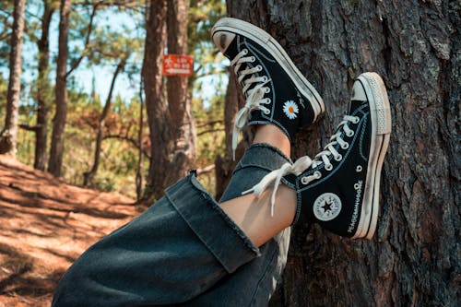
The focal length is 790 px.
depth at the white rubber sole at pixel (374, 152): 1.3 m
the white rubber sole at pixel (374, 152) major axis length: 0.3 m
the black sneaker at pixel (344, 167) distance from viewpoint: 1.3 m
